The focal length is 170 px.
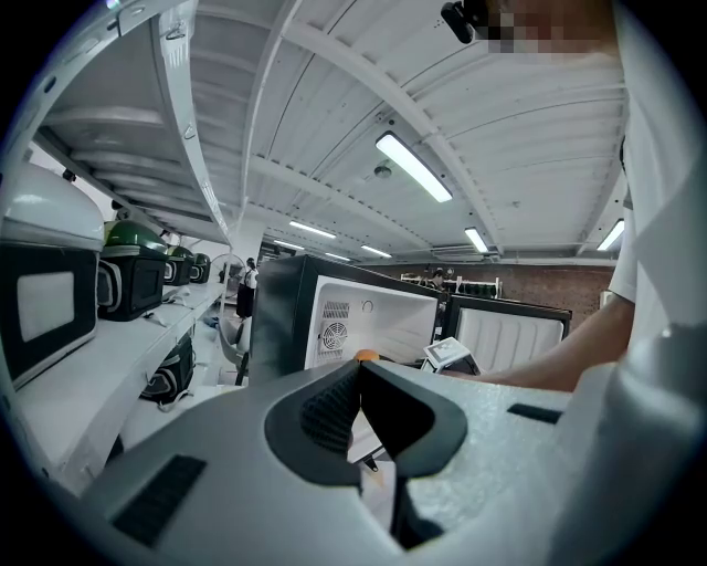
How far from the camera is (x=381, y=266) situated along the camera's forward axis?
16.764ft

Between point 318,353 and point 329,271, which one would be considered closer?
point 329,271

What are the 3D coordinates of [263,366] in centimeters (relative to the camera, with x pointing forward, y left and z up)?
(27.9, 17.8, -16.8)

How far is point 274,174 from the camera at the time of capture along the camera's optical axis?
85.87 inches

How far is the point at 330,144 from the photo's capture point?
1.710 m

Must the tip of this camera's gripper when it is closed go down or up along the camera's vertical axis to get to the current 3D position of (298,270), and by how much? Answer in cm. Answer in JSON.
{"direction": "up", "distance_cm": 6.6}

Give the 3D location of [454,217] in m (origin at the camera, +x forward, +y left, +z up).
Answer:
(2.808, -1.894, 1.207)

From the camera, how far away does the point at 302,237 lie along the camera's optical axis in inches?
171.38

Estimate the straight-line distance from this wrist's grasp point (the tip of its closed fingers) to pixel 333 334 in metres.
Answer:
0.375

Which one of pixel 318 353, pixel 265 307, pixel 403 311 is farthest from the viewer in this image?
pixel 403 311

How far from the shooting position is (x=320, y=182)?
2.589 m

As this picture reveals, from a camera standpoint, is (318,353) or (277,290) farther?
(318,353)

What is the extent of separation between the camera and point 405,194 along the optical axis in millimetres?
2502

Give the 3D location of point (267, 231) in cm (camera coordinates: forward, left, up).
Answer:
(426.4, 244.9, 136.5)

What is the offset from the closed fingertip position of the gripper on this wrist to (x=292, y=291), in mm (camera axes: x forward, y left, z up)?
(93, 88, 39)

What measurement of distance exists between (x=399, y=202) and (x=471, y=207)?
4.097ft

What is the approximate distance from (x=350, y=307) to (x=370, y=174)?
7.728 ft

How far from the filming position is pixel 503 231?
2706mm

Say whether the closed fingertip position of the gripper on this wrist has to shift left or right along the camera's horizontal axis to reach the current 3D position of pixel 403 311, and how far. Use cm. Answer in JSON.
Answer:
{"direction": "right", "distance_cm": 14.6}

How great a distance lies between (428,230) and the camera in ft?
11.999

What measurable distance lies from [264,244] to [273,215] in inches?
37.51

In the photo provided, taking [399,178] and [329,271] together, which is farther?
[399,178]

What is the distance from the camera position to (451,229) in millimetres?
3311

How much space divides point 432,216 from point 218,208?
10.958 feet

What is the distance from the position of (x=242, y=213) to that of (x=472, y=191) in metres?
2.819

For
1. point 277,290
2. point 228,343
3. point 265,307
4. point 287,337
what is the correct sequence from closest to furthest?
point 287,337 → point 277,290 → point 265,307 → point 228,343

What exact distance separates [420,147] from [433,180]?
42.9 centimetres
